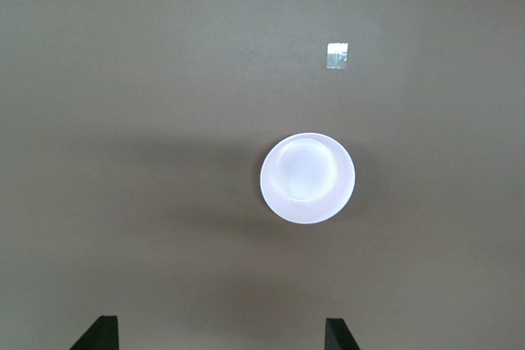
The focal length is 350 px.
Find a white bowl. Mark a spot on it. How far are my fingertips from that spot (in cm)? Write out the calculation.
Where the fingertips would meet: pixel (223, 324), depth ≈ 16.4 cm
White bowl: pixel (308, 172), depth ≈ 48.3 cm
Forward = object depth - fingertip depth = 48.3 - 16.4 = 31.9 cm
Right of the fingertips ≈ 9.7 cm
Down from the fingertips ≈ -8.9 cm
Straight-line distance = √(forward² + right² + down²) = √(31.9² + 9.7² + (-8.9)²) = 34.5 cm
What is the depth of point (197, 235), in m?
0.519
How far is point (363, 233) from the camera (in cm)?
51.0
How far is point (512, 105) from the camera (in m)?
0.451
